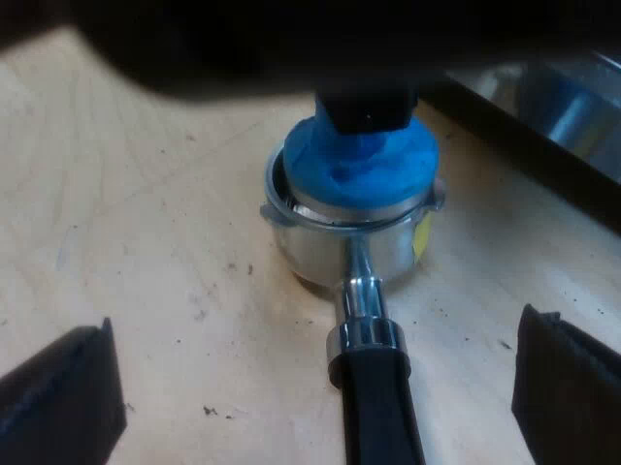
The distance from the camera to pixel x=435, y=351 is 210 mm.
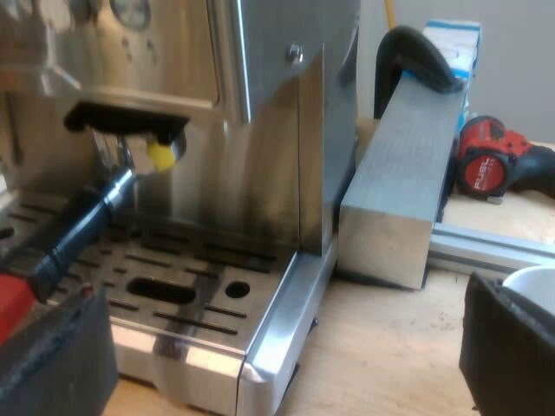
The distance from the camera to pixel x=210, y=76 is 264 mm.
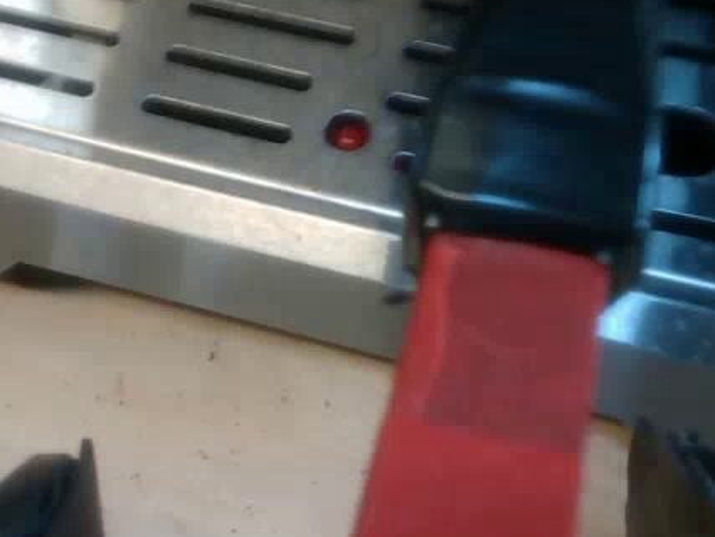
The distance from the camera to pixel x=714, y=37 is 248 mm.
